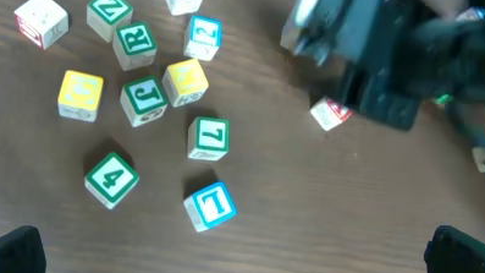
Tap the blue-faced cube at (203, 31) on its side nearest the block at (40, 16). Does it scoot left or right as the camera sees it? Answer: right
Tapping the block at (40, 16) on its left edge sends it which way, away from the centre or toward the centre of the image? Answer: toward the centre
